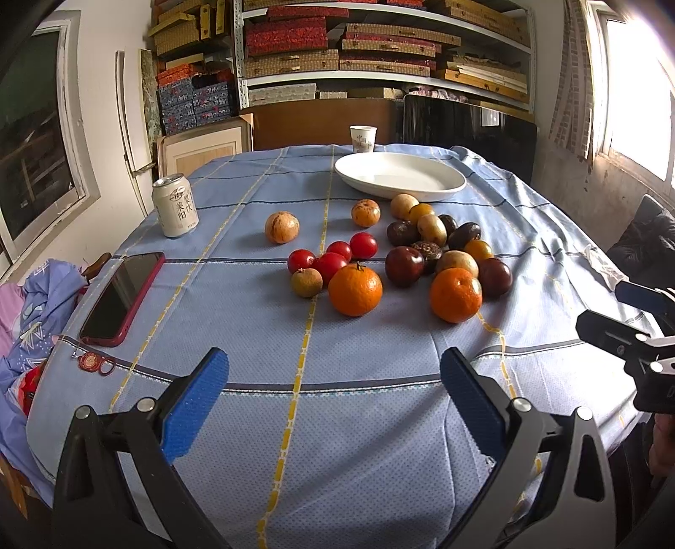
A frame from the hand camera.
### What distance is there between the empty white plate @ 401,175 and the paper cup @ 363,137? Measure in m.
about 0.190 m

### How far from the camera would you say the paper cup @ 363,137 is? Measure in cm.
about 61.4 cm

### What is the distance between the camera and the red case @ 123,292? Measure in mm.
about 247 mm

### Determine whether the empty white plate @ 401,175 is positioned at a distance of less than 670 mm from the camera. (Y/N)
Y

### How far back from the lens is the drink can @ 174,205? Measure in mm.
about 323 mm

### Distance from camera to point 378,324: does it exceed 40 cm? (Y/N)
N

